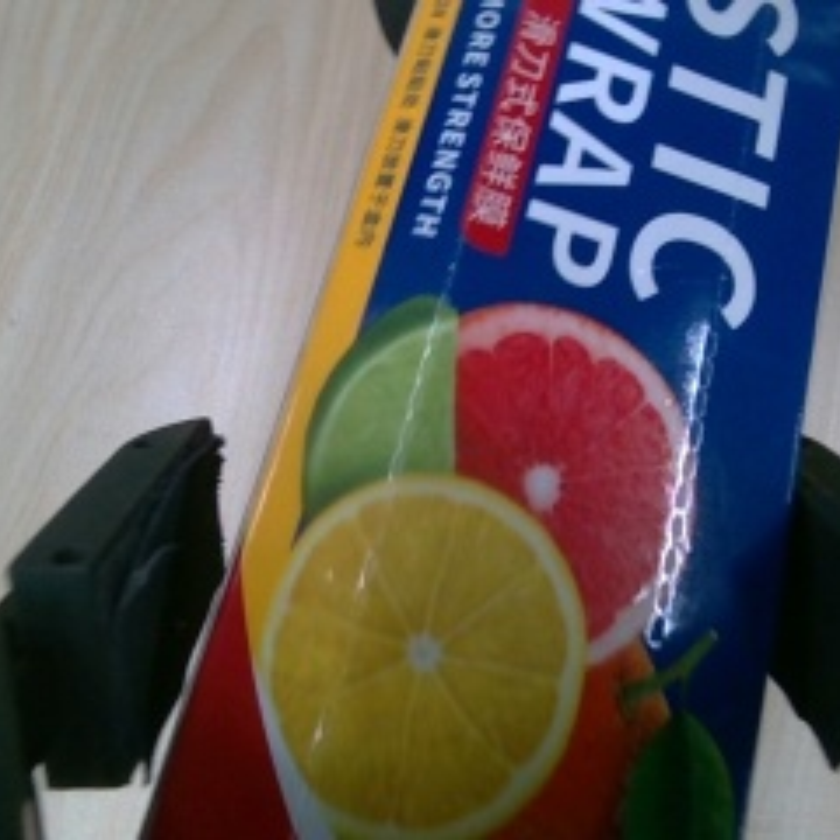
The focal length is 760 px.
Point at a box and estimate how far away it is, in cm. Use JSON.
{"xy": [484, 663], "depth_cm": 7.5}
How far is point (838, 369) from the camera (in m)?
0.221
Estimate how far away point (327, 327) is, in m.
0.081
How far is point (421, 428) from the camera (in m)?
0.078
